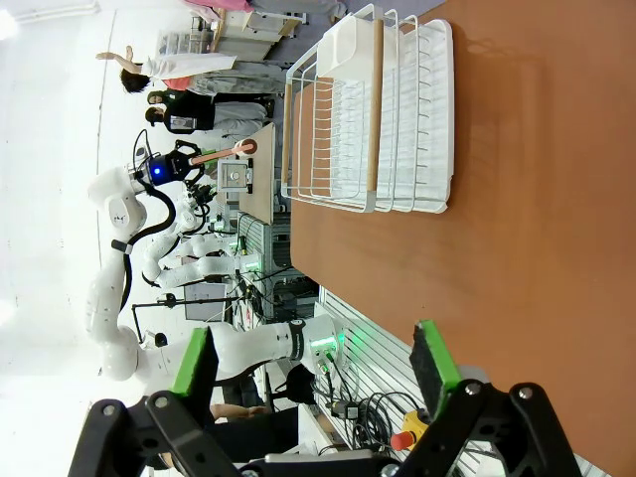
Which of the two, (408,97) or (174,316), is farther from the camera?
(174,316)

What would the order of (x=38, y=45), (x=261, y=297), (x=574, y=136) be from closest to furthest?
(x=574, y=136) < (x=261, y=297) < (x=38, y=45)

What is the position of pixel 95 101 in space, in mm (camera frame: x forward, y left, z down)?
(3063, 2342, -1510)

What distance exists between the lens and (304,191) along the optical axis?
3.723ft

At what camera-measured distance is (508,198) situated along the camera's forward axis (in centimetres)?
41.6

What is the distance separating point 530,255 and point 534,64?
0.787 ft

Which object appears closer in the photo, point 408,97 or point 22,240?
point 408,97

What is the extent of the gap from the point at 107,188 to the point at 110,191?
0.012m

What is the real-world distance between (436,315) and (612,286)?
30.8 cm

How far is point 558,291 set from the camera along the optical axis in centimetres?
34.7

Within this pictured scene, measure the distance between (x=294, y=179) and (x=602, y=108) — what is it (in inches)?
39.88

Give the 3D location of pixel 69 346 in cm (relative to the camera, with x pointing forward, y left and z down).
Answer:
(323.0, 278.9, 112.6)

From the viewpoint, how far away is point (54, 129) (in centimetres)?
290.4

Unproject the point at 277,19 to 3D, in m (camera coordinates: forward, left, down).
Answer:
(2.853, 0.377, -2.085)

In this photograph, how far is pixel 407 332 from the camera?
63.1cm

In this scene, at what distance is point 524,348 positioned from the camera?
1.281 ft

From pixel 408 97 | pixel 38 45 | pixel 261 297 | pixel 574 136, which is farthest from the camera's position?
pixel 38 45

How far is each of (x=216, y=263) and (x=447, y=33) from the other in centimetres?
218.9

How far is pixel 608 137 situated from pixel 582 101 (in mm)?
52

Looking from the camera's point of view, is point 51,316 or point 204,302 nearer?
point 204,302

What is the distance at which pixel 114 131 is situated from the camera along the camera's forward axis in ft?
10.541

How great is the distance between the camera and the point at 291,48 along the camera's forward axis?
10.423 feet

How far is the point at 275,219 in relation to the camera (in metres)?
2.357
